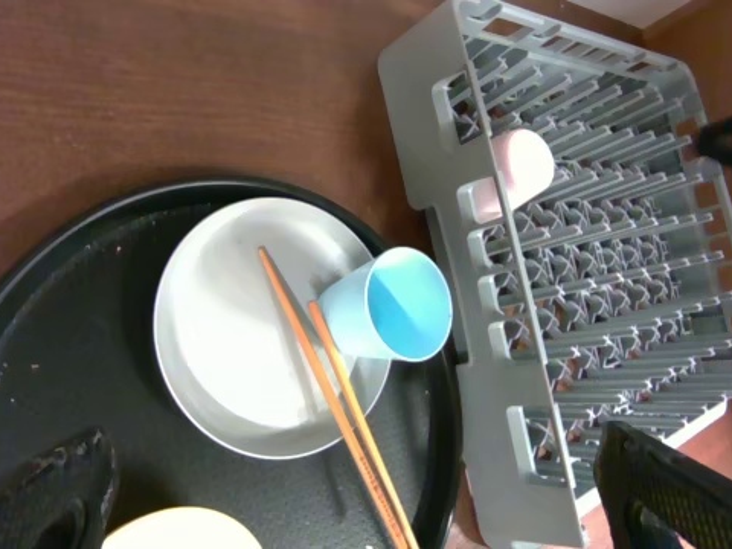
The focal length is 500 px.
<question>Tell me if the point at x=339, y=153 is beyond 30 centimetres from the camera.</question>
<answer>yes</answer>
<question>From where the camera is, is the point at x=531, y=84 the more distant one compared to the point at x=221, y=287?</question>
<answer>yes</answer>
<question>Estimate depth: the point at x=69, y=342. Measure in cm. No need to be exact. Spell it out.</question>
<answer>twenty-nine centimetres</answer>
<question>Distance from camera to the point at x=420, y=153 minus distance to the point at x=128, y=217: what is it, in cm? No need to be exact. Spell it out.</question>
<answer>fourteen centimetres</answer>
